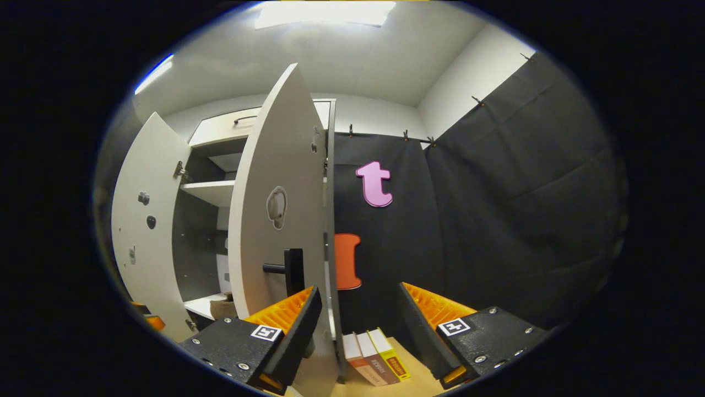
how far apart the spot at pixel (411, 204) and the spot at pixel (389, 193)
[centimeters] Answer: Roughly 13.3 cm.
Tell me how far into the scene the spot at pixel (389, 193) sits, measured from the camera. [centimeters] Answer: Roughly 89.8 cm.
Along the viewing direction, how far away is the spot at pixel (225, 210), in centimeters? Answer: Roughly 62.4 cm.
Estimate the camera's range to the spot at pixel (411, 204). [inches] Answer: Roughly 34.4 in.
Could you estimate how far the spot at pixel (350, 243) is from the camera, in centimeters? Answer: Roughly 82.5 cm.
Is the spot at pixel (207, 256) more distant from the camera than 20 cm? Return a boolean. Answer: True
